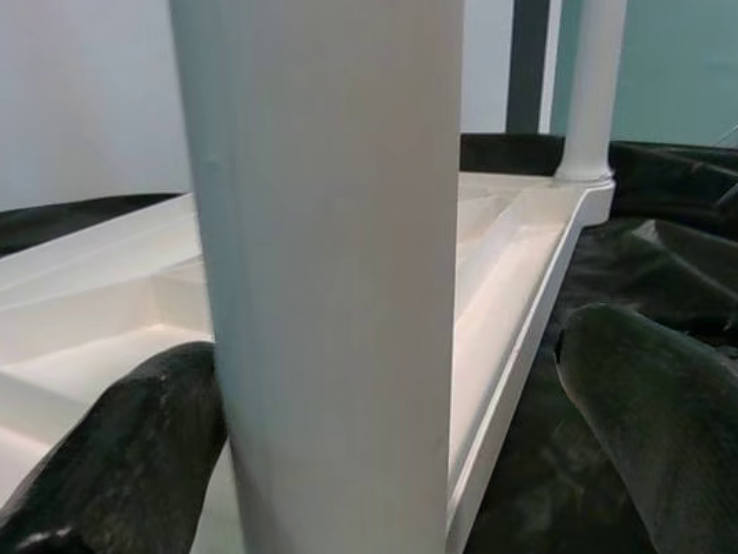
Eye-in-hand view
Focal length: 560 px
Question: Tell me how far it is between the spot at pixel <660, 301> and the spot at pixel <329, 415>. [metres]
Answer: 0.326 metres.

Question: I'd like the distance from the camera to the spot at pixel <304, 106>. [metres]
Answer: 0.068 metres.

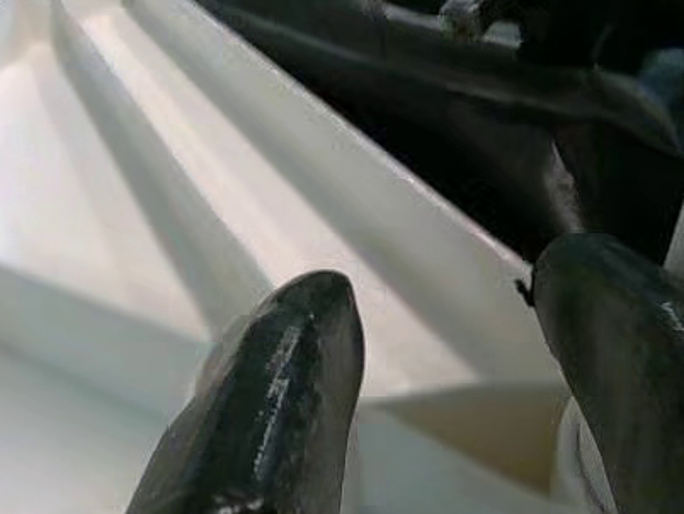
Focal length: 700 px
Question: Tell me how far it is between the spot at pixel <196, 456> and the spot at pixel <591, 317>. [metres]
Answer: 0.047 metres.

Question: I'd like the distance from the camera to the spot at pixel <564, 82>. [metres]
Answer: 0.208 metres.

